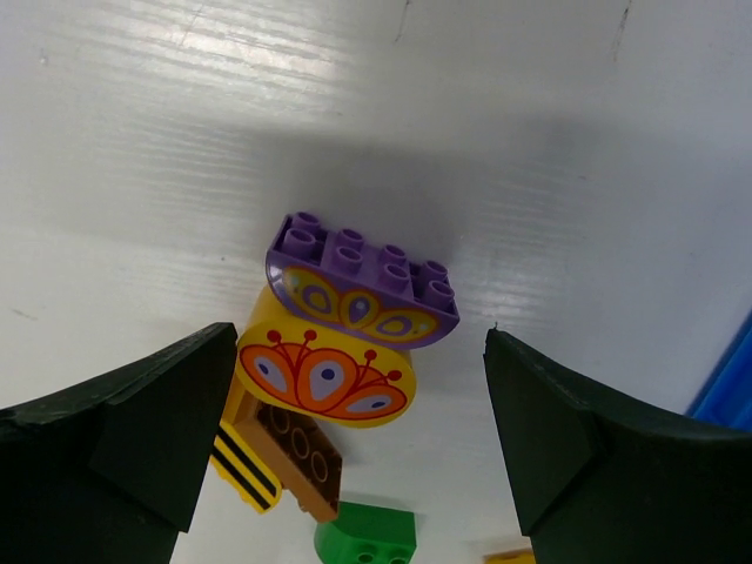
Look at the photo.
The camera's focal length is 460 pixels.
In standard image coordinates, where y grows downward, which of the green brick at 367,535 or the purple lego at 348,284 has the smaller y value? The purple lego
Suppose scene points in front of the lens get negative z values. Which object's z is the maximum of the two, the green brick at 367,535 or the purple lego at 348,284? The purple lego
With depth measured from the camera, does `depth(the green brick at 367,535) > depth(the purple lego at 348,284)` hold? Yes
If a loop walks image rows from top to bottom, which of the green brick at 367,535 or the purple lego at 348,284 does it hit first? The purple lego
